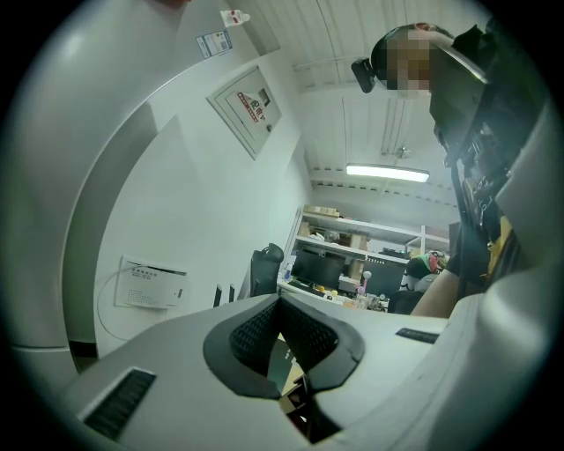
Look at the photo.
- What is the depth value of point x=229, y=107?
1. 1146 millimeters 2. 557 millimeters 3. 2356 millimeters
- 2
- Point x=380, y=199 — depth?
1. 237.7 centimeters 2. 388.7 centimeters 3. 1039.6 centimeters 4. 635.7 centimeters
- 1
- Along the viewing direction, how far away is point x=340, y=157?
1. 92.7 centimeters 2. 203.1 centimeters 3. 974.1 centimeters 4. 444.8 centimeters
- 2
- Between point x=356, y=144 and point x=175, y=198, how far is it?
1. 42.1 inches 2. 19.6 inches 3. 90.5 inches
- 3
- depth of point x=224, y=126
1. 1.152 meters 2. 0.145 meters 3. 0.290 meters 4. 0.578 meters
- 4
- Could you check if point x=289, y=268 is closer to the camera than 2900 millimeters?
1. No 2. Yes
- 2
